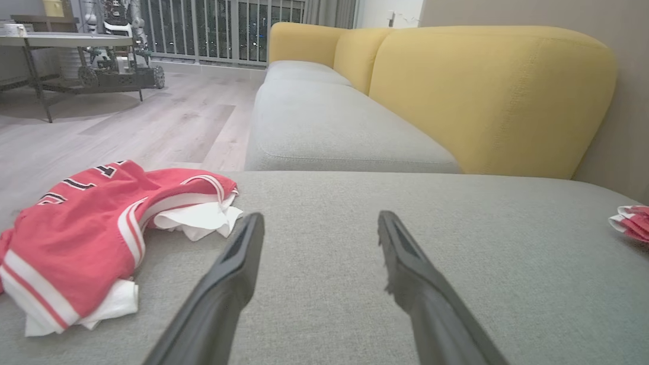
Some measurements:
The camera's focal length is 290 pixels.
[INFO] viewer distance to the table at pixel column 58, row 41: 158.7 cm
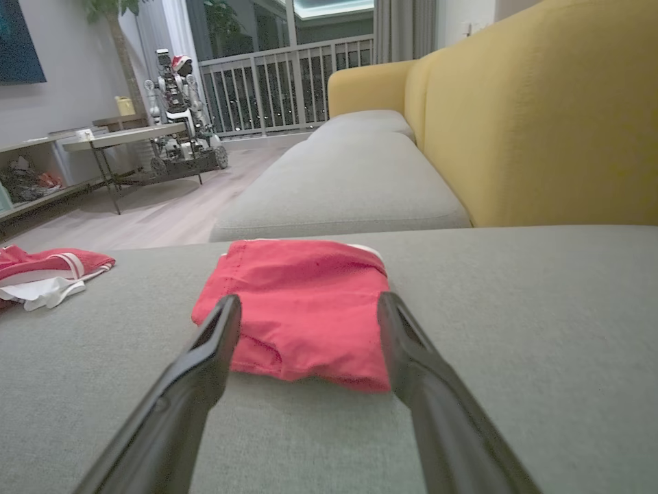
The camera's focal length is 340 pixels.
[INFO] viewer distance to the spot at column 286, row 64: 393.5 cm
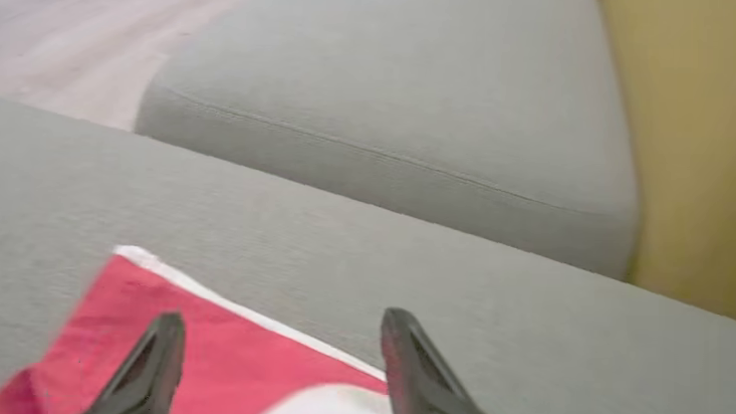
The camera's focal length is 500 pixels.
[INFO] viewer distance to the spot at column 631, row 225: 53.8 cm
